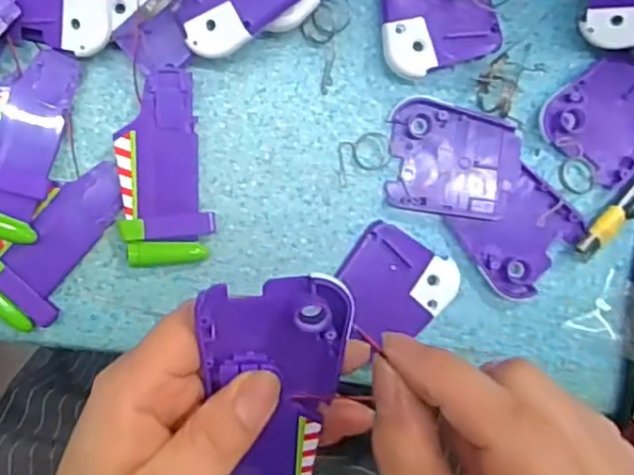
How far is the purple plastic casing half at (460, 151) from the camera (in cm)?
30.7
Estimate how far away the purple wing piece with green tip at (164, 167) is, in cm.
29.9
